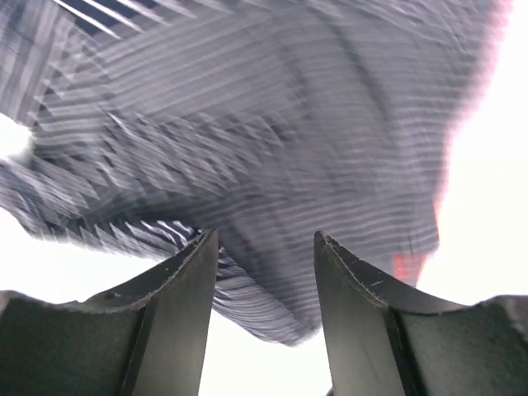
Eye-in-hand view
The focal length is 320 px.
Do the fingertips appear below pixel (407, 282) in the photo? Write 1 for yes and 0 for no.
0.

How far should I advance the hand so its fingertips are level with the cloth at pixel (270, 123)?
Approx. 0.065 meters.

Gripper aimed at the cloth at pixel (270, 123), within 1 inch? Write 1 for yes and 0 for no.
1

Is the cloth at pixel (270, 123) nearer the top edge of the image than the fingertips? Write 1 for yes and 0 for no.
1.

